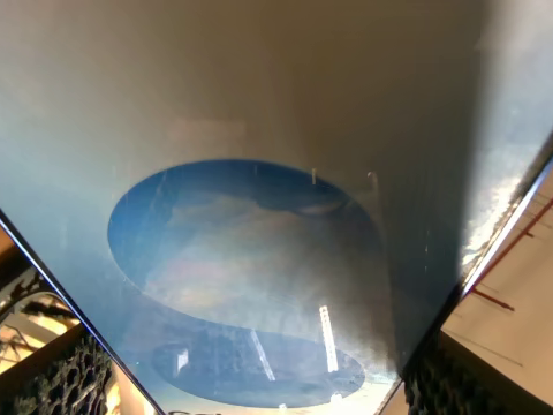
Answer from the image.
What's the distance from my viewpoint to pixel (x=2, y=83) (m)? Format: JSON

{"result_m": 0.048}

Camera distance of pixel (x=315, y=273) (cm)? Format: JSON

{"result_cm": 6.7}

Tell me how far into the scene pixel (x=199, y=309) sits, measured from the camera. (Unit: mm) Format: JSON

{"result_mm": 74}

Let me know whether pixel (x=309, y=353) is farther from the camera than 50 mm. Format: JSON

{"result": true}

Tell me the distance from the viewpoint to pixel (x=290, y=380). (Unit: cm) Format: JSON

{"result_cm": 8.8}

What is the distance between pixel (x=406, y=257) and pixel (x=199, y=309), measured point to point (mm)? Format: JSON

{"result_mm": 40}

